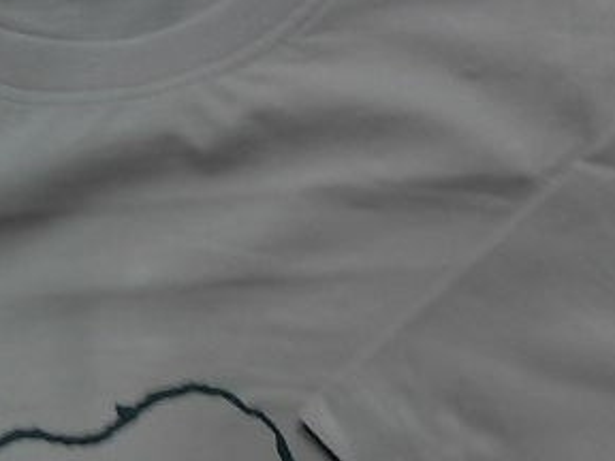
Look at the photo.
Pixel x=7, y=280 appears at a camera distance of 11 inches.
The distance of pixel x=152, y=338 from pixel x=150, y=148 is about 2 inches.
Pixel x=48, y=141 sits 11 inches from the camera.
